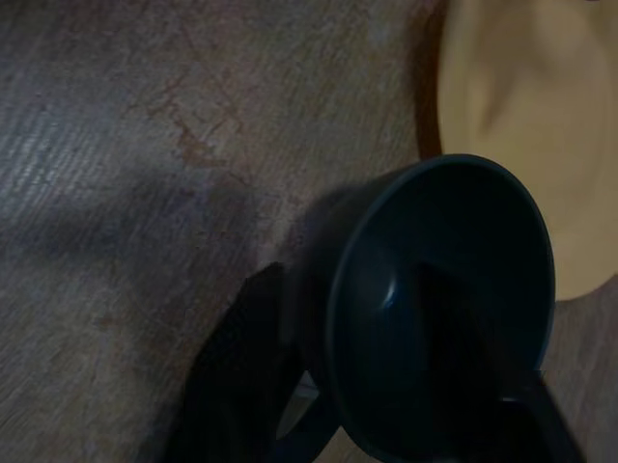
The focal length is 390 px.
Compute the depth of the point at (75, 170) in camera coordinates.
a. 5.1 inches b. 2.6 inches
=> a.
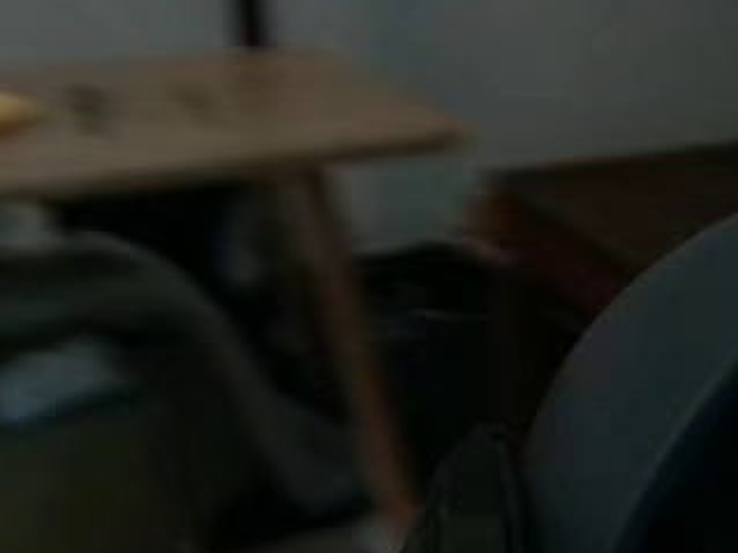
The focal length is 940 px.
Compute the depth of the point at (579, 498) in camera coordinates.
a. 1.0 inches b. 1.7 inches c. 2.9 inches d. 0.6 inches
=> c.
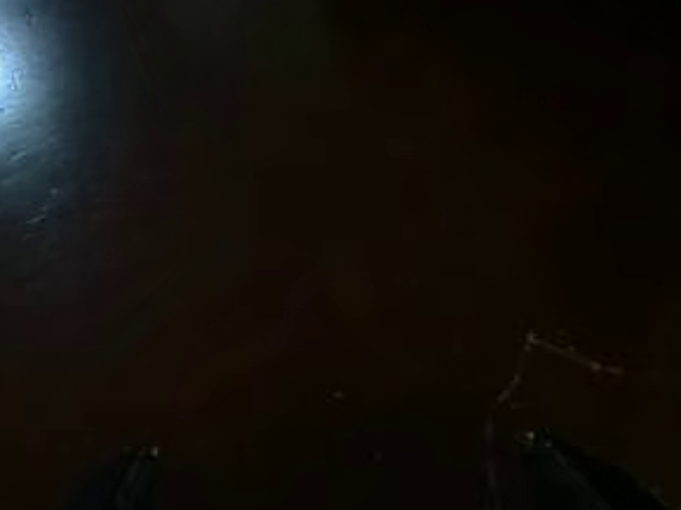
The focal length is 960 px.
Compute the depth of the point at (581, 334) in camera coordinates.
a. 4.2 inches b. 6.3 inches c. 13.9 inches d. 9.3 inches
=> b.
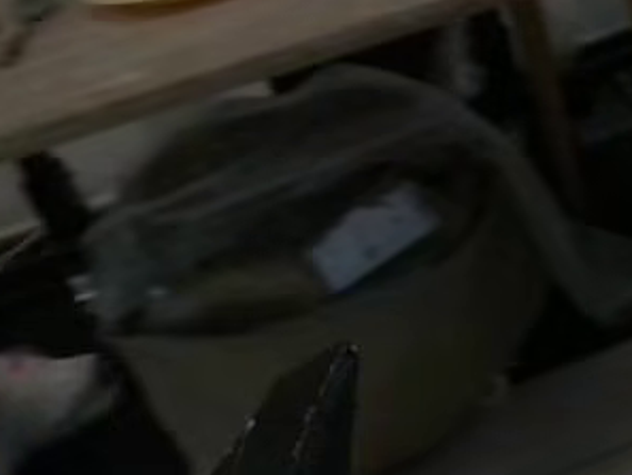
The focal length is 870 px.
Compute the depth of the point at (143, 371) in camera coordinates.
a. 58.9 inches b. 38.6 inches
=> b.
